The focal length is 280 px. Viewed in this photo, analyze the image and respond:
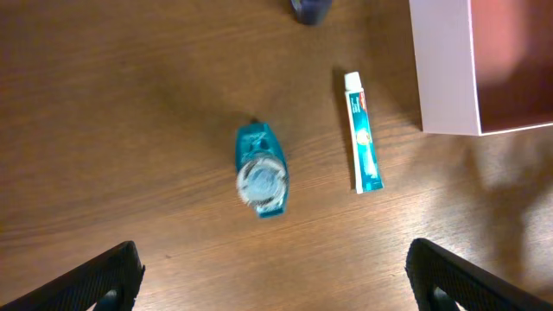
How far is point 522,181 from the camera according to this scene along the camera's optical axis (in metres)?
0.37

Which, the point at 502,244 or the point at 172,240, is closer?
the point at 172,240

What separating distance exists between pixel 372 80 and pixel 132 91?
0.29 meters

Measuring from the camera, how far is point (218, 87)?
338 mm

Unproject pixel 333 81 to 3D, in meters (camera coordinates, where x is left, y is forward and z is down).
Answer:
(-0.068, 0.344, -0.091)

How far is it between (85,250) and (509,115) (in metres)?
0.57

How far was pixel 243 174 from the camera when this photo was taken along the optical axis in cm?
19.7

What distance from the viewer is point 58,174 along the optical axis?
0.34 meters

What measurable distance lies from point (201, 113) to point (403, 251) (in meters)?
0.32

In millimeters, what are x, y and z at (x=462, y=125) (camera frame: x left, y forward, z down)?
(-194, 291, -32)

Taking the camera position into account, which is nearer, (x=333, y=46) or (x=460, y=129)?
(x=460, y=129)

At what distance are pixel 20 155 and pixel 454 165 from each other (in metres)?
0.54

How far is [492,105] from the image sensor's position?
13.95 inches

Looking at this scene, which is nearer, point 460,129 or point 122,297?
point 122,297

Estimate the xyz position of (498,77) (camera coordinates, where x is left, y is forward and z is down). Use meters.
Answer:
(-0.280, 0.352, -0.100)

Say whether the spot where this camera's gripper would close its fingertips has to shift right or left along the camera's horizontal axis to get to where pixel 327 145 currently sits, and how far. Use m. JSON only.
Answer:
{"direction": "right", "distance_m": 0.064}

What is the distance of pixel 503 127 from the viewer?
0.920ft

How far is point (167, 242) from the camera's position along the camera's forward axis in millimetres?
354

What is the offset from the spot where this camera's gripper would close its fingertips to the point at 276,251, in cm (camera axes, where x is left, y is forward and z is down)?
(-0.1, 26.7, 9.0)

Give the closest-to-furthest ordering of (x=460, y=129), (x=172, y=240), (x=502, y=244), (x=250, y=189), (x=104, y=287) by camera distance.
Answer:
1. (x=104, y=287)
2. (x=250, y=189)
3. (x=460, y=129)
4. (x=172, y=240)
5. (x=502, y=244)

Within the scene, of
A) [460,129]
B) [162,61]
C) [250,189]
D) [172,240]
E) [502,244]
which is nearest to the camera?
[250,189]

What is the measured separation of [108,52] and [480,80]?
458 millimetres

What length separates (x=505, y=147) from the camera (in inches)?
14.33

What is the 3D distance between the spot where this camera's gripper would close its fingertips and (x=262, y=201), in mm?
104

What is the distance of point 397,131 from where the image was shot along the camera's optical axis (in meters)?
0.35

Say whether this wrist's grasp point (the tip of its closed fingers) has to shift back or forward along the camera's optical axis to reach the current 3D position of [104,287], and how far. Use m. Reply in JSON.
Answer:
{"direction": "back", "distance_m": 0.019}

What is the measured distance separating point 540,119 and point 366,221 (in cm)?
21.4
